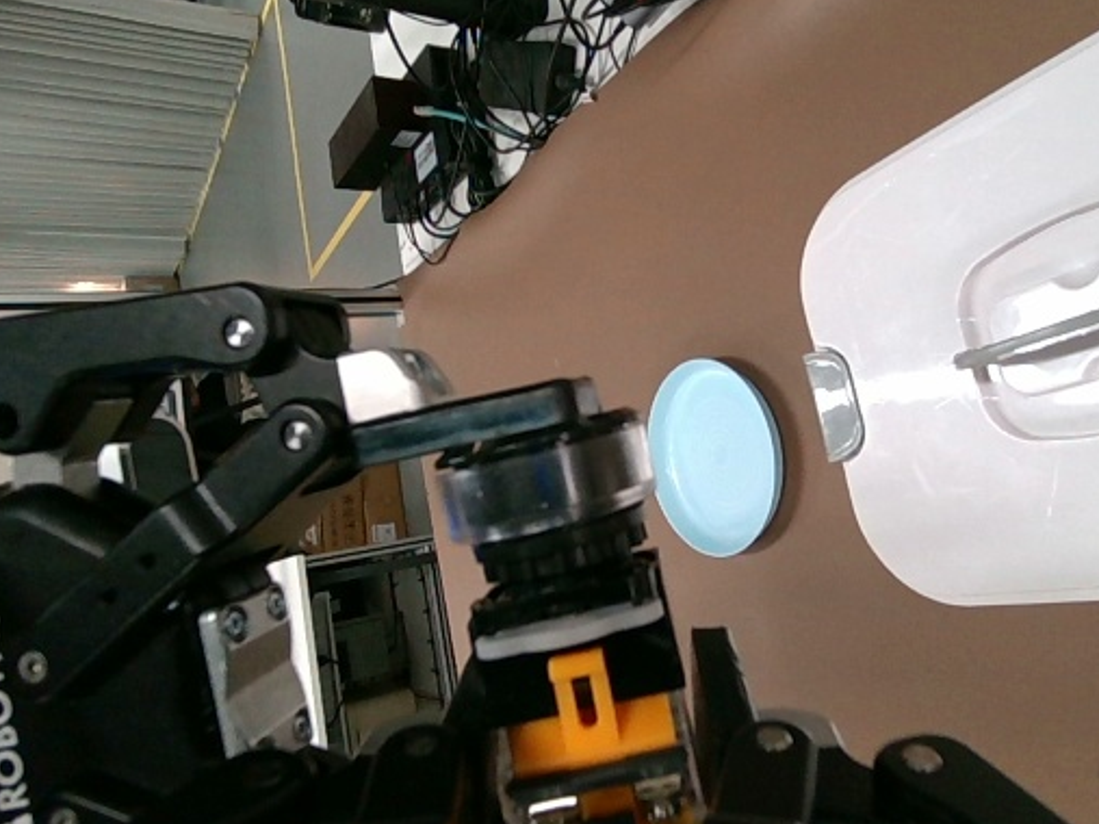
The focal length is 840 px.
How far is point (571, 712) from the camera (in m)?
0.123
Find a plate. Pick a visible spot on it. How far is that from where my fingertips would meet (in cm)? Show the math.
Where the fingertips would meet: at (609, 672), depth ≈ 16.4 cm
Plate: at (714, 436), depth ≈ 77.9 cm
Forward = object depth − fingertip depth = 77.9 − 16.4 = 61.5 cm
Right of the fingertips ≈ 5.6 cm
Down from the fingertips ≈ 0.6 cm
Total distance = √(forward² + right² + down²) = √(61.5² + 5.6² + 0.6²) = 61.8 cm
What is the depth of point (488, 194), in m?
1.131
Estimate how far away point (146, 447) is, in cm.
21.2
